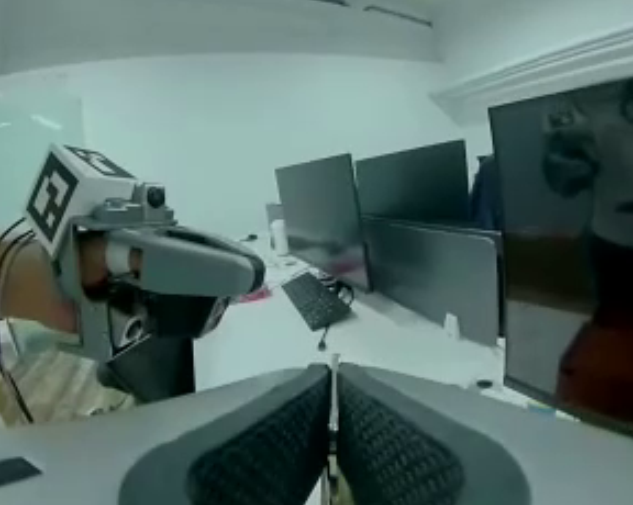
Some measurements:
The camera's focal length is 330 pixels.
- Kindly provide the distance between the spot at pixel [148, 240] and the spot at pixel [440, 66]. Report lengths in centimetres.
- I get 484.4 cm.
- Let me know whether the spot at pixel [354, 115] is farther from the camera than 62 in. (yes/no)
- yes
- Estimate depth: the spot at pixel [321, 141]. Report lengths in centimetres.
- 337.4 cm.
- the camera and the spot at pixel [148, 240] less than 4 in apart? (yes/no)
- no
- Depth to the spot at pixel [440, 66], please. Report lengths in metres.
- About 3.925 m from the camera.
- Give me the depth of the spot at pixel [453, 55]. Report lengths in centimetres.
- I'd estimate 371.6 cm.
